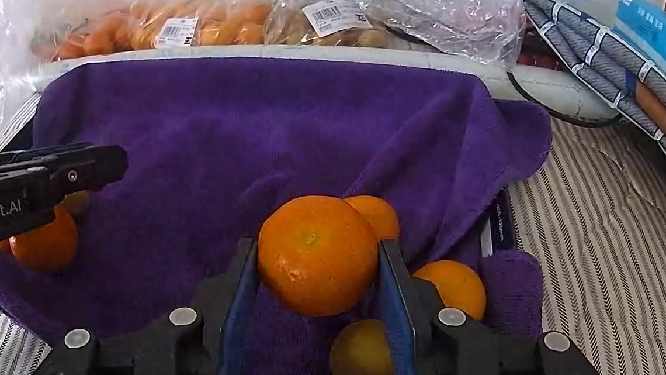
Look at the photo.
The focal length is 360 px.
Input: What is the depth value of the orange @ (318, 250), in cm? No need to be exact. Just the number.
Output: 10
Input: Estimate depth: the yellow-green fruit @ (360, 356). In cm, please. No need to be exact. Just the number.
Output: 11
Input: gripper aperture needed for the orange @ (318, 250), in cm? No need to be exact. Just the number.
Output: 4
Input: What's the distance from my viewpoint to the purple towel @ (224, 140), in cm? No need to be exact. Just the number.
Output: 22
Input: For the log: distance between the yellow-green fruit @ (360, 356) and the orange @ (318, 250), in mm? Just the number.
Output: 42
